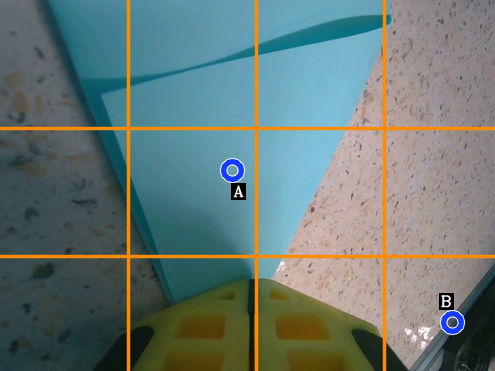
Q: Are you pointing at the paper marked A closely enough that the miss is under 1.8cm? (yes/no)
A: no
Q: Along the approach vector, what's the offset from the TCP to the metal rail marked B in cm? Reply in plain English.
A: The metal rail marked B: 10.9cm.
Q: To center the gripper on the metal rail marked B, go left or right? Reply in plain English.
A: Right, as far as I can tell.
